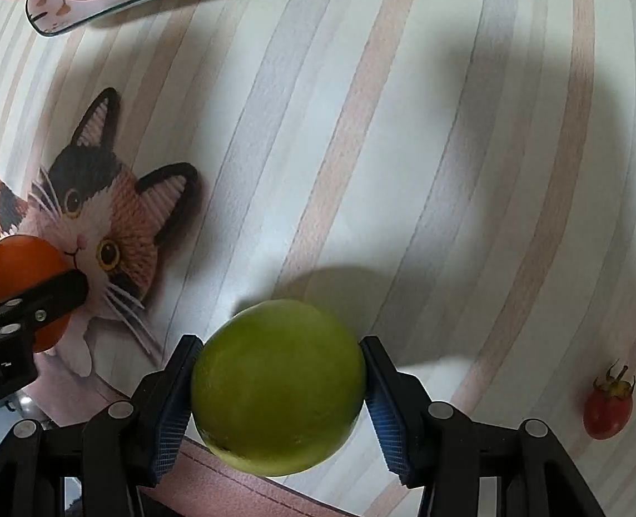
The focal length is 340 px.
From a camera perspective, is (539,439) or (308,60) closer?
(539,439)

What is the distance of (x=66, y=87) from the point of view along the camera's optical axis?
0.144m

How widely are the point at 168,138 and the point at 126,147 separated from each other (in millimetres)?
26

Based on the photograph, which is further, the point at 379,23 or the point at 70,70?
the point at 70,70

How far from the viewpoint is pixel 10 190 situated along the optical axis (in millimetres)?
163

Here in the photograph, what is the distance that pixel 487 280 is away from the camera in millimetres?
120

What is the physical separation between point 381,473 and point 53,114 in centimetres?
26.7

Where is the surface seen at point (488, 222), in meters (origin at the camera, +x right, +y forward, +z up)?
(0.064, 0.117, 0.013)

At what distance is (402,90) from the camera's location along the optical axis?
116 millimetres

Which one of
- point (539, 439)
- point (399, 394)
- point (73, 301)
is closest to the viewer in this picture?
point (539, 439)

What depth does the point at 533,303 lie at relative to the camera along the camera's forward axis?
0.385 feet

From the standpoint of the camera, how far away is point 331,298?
132mm

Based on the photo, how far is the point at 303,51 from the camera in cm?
12.0

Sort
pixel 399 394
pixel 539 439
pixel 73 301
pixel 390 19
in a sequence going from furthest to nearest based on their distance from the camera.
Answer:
pixel 73 301 → pixel 390 19 → pixel 399 394 → pixel 539 439

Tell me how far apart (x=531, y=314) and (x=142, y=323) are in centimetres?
17.6

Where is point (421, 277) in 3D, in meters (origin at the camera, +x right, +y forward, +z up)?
(0.039, 0.125, -0.007)

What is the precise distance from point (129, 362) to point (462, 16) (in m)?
0.228

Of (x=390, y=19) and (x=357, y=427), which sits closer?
(x=390, y=19)

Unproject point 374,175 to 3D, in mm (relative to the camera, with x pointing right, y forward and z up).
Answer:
(21, 123, 30)

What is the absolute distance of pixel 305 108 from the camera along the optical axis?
124 millimetres

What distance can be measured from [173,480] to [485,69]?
0.864ft

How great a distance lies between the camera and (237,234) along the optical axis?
136mm

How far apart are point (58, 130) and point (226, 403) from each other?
0.182 m
